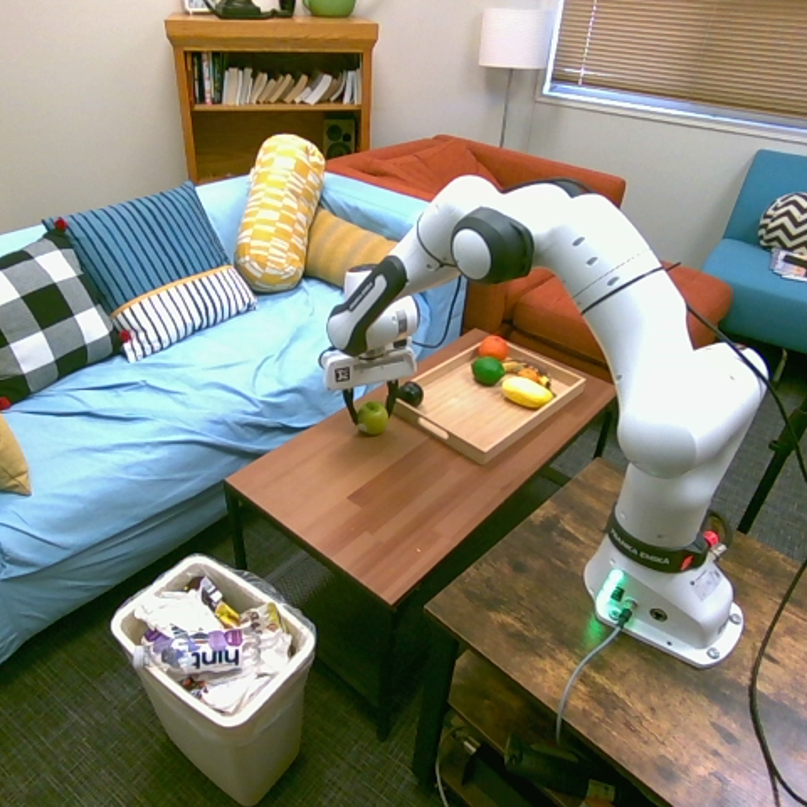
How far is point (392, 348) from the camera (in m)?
1.370
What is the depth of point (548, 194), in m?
0.898
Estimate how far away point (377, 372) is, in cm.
140.5
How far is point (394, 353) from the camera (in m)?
1.383
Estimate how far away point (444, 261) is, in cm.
103.8
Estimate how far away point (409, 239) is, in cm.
106.6
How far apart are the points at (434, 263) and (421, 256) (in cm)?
2.4
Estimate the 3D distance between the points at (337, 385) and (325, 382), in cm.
2.6
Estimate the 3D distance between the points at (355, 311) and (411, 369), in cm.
29.4
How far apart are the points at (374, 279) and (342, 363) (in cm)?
29.7
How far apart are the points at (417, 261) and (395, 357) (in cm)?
36.9
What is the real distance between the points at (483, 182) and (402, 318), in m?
0.330
